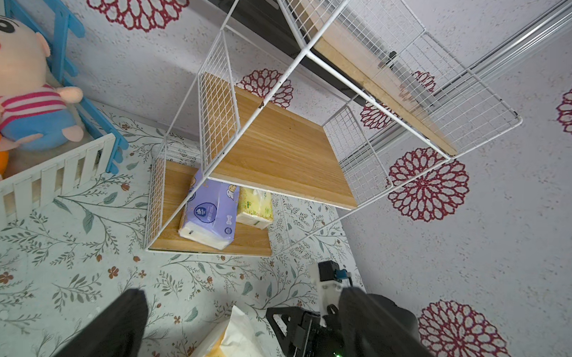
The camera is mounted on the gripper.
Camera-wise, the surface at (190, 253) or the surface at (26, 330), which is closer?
The surface at (26, 330) is nearer the lens.
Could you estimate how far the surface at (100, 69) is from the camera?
It's roughly 44.0 centimeters from the lens.
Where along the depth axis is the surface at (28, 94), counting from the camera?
Around 25.8 centimeters.
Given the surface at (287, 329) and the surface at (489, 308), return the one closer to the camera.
The nearer one is the surface at (287, 329).
